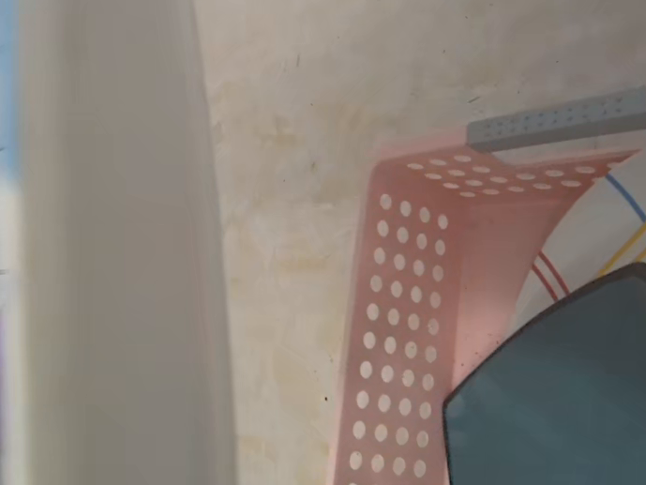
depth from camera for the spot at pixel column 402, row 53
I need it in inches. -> 18.9 in
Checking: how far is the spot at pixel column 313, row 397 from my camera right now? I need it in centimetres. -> 48.4 cm
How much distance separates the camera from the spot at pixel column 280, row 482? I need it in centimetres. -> 49.1 cm
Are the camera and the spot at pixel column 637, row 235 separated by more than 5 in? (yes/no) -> Yes
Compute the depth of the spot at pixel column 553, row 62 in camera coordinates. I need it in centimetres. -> 39.5 cm
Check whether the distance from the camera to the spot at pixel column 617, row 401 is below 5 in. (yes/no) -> No
